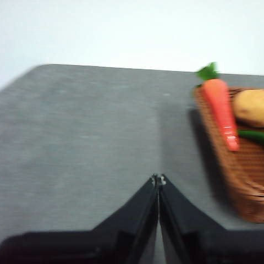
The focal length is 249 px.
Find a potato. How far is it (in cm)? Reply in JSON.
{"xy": [260, 108], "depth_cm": 42.1}
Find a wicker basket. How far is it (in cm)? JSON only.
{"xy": [253, 198], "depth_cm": 22.7}
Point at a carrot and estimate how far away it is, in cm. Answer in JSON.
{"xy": [222, 110], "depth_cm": 40.0}
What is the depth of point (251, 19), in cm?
71.9
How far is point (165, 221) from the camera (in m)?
0.101
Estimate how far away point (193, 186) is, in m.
0.317
